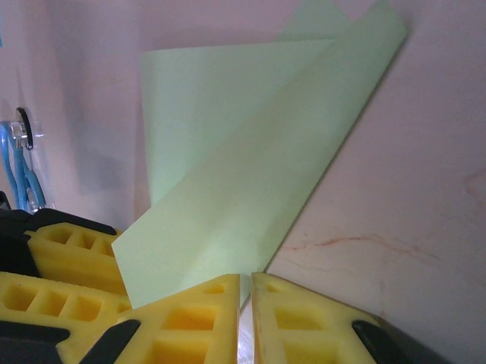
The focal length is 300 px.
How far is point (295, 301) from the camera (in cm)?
7.2
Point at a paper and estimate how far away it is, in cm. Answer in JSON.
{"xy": [222, 223], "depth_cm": 9.5}
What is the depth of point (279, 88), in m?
0.072
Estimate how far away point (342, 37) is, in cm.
5.9
